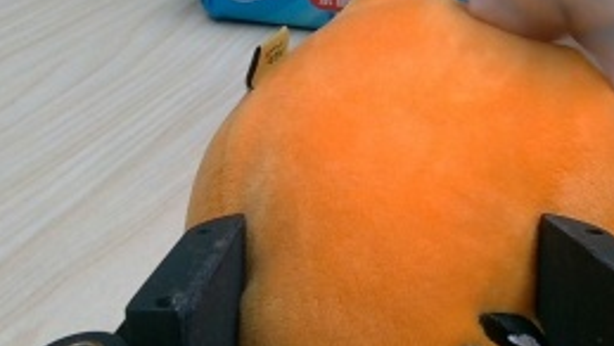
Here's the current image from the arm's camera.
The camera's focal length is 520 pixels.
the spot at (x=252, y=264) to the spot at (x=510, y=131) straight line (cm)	5
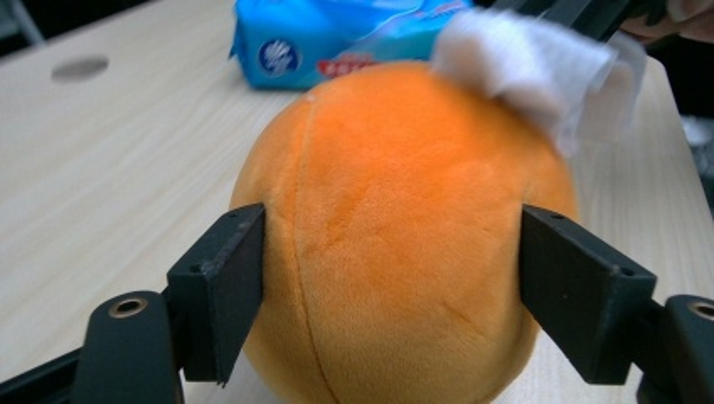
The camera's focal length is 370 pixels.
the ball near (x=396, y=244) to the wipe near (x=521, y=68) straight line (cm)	6
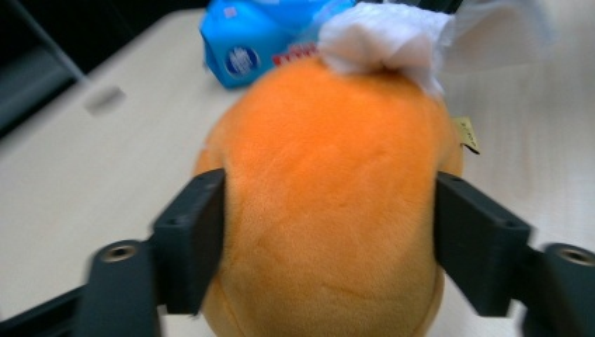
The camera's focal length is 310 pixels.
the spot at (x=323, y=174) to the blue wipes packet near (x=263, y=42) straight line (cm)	24
